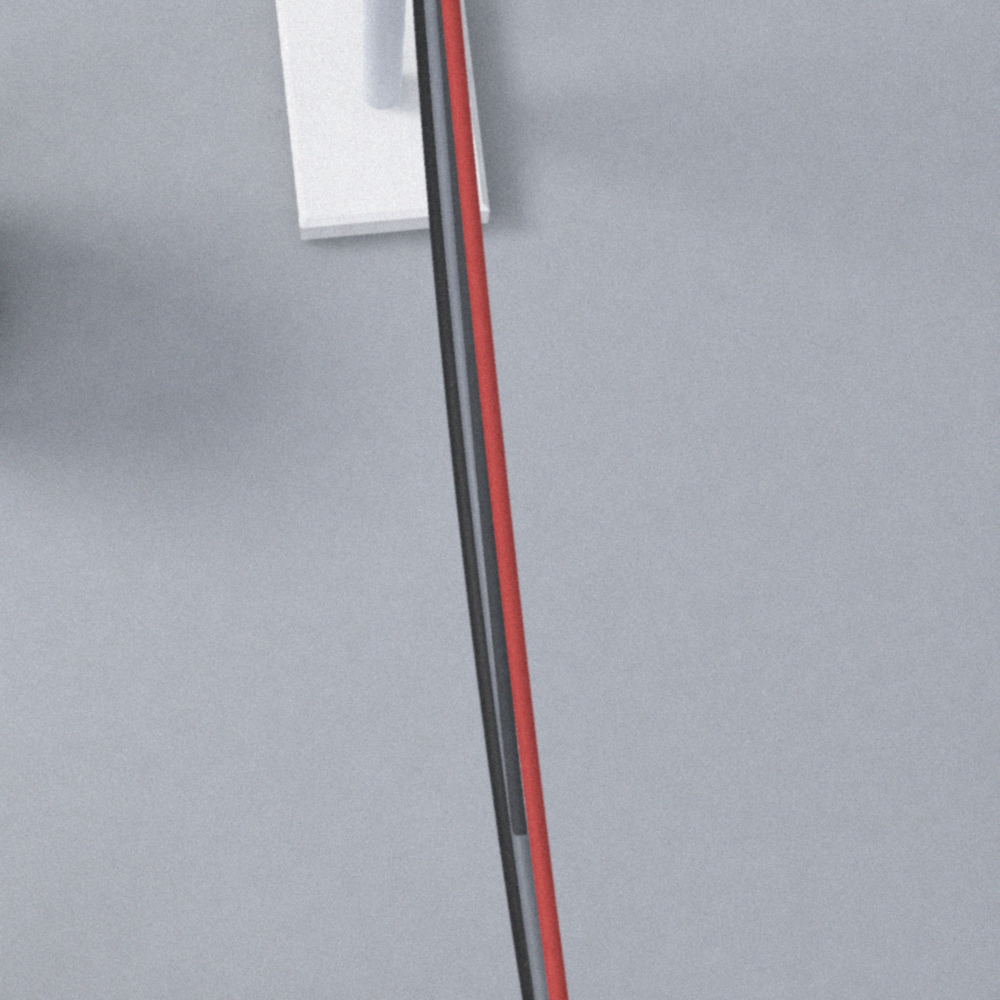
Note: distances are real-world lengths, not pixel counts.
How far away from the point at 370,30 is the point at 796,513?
189mm

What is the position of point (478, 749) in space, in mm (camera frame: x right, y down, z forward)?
(-6, 72, 896)

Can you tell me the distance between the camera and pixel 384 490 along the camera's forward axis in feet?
2.997

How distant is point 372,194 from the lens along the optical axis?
0.920 metres

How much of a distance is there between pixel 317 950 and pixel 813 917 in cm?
14.1

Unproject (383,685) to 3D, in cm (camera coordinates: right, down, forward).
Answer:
(-3.4, 5.3, 89.9)

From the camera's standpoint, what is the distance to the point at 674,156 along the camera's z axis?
0.943m

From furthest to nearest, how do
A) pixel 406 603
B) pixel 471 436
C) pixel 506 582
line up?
1. pixel 406 603
2. pixel 471 436
3. pixel 506 582

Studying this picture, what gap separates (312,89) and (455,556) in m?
0.146

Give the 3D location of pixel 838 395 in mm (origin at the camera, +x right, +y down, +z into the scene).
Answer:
(101, -31, 928)

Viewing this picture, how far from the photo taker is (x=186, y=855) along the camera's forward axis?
2.902ft

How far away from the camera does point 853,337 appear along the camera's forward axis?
0.932 meters

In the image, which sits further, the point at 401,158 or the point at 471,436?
the point at 401,158

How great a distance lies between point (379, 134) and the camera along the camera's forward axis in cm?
92.4

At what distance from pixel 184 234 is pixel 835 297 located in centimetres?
19.5

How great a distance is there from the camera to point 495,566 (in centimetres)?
67.0

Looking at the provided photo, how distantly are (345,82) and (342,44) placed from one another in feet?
0.040

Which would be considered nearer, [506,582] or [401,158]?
[506,582]

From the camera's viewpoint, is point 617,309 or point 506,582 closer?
point 506,582

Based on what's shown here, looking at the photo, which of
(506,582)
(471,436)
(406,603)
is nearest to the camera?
(506,582)

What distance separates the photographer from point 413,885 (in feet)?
2.906

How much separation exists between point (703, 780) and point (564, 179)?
18.6cm

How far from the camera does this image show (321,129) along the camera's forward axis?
3.031ft
